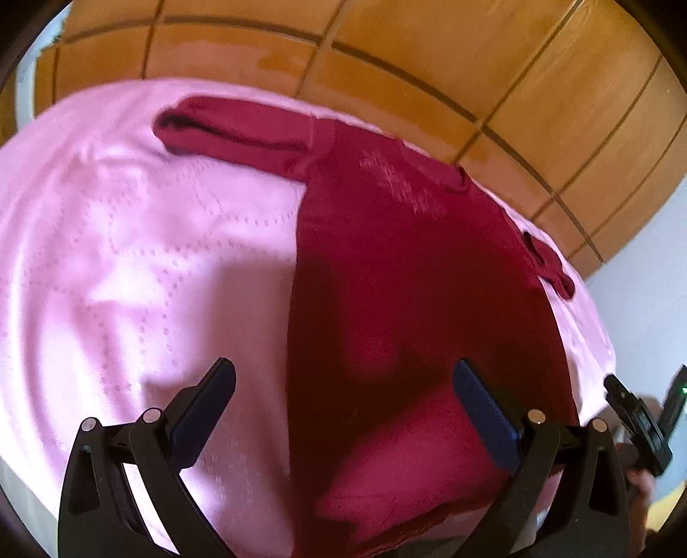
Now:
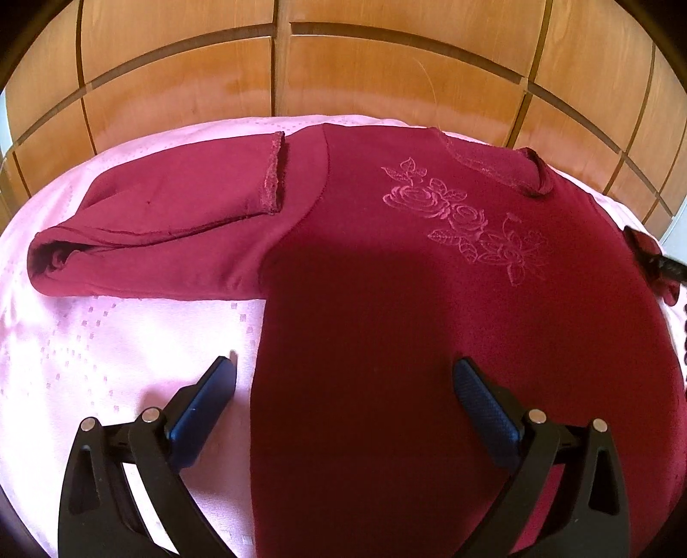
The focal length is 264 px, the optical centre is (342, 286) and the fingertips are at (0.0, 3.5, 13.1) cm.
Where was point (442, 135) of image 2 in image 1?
[402, 145]
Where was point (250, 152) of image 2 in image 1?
[300, 120]
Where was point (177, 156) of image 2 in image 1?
[255, 105]
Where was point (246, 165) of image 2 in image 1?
[298, 126]
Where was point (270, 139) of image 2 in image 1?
[310, 118]
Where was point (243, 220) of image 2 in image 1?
[295, 150]
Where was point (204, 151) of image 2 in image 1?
[272, 109]
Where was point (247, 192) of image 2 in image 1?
[300, 138]
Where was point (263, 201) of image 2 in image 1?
[307, 145]
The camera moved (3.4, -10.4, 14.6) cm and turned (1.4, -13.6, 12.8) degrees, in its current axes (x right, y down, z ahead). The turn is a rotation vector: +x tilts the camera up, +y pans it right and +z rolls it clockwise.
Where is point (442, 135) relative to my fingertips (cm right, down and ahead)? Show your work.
Match in image 1: (402, 145)
Lens distortion: too large to triangulate
Estimated depth ~ 25.0 cm
Right of the camera ~ 11.3 cm
Down from the camera ~ -17.2 cm
Offset = (right, down, depth) - fingertips = (11.3, -17.2, 25.0) - (0.0, 3.5, 13.1) = (11.3, -20.7, 11.9) cm
Between the fingers? no
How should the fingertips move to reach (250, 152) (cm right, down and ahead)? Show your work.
Match in image 1: (300, 120)
Lens distortion: too large to triangulate
Estimated depth ~ 16.4 cm
Right of the camera ~ -6.6 cm
Down from the camera ~ -9.7 cm
Offset = (right, down, depth) - fingertips = (-6.6, -9.7, 16.4) - (0.0, 3.5, 13.1) = (-6.6, -13.2, 3.3) cm
Between the fingers? no
